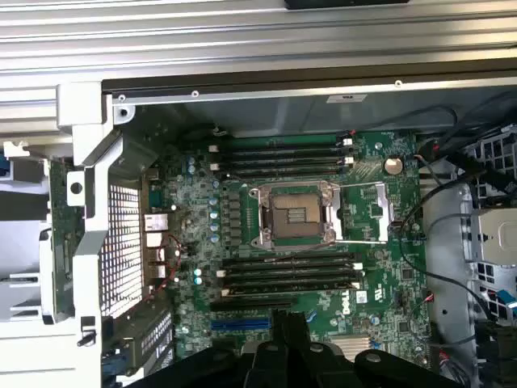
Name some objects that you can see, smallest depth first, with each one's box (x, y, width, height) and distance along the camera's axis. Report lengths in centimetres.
- black cable: [354, 104, 104, 26], 27.2 cm
- green circuit board: [48, 160, 36, 158], 31.8 cm
- green motherboard: [149, 132, 280, 234], 35.5 cm
- metal CPU socket: [269, 193, 54, 46], 35.6 cm
- green circuit board: [149, 132, 280, 233], 35.7 cm

